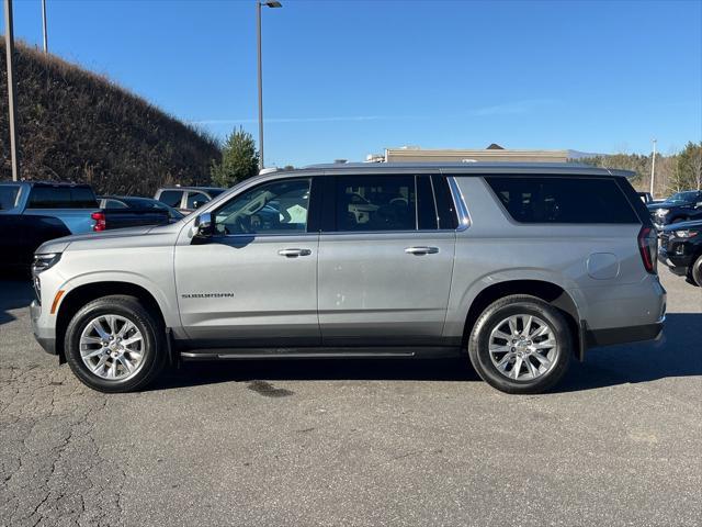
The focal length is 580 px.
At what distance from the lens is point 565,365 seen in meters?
4.89

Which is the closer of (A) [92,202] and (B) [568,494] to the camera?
(B) [568,494]

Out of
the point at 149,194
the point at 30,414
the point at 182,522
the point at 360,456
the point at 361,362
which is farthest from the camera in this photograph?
the point at 149,194

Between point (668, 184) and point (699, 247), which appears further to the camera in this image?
point (668, 184)

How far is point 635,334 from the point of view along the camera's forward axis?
5.00 metres

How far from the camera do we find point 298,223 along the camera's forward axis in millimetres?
4957

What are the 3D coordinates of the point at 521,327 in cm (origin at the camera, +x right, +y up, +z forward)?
(145, -54, 495)

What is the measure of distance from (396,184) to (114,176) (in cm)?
2685

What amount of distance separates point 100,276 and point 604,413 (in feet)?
13.9

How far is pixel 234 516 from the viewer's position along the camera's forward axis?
10.2 ft

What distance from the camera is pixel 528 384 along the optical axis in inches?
194

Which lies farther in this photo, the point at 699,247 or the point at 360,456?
the point at 699,247

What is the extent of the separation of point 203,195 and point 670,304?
12604 mm

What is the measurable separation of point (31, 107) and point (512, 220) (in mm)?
28832

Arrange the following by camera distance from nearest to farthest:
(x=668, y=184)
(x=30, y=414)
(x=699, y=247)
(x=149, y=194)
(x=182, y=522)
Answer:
(x=182, y=522), (x=30, y=414), (x=699, y=247), (x=149, y=194), (x=668, y=184)

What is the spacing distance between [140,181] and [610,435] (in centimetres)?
2959

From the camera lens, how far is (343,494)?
11.0 feet

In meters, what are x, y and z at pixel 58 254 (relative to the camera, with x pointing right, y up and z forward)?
(-2.48, 0.08, 4.95)

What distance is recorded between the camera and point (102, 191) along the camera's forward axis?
2767 centimetres

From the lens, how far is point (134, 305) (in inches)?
193

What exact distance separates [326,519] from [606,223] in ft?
11.3

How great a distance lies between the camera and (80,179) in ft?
88.6

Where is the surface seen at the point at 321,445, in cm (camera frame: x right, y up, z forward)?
(-20, -124, 399)
